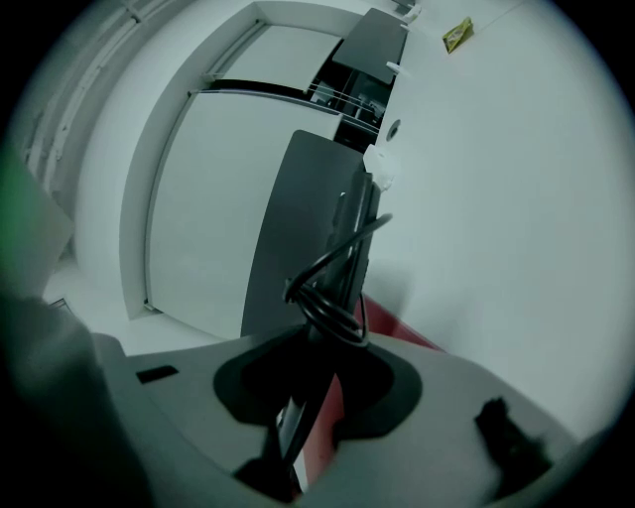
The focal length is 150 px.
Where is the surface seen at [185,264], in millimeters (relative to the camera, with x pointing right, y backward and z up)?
(-665, -591, -48)

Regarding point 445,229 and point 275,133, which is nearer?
point 445,229

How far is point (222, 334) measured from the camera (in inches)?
27.09

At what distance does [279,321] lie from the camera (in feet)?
1.63

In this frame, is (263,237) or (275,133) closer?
(263,237)

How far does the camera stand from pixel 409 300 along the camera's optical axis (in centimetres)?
16.2

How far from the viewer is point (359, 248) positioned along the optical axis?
8.7 centimetres

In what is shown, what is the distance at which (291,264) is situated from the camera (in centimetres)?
45.5

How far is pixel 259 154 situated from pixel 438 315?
738mm

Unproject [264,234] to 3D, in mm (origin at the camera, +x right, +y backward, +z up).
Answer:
(-164, -422, 59)

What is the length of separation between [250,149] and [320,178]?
1.293 ft

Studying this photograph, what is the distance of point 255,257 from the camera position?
0.43 metres

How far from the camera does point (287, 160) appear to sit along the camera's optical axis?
381mm

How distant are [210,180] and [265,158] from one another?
0.26 meters

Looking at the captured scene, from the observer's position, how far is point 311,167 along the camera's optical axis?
39.5cm

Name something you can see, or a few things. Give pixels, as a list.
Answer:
- keyboard [331,248]
- coiled black cable [325,304]

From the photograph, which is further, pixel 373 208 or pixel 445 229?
pixel 445 229

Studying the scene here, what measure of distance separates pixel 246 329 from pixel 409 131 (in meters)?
0.75
